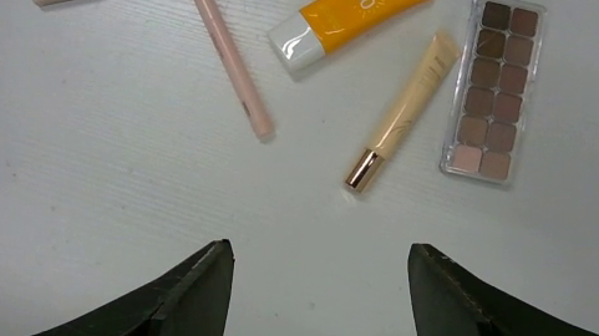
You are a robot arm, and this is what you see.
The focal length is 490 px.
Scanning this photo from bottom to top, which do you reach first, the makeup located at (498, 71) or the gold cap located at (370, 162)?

The gold cap

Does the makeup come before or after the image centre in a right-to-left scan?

Before

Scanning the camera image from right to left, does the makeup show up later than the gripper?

No

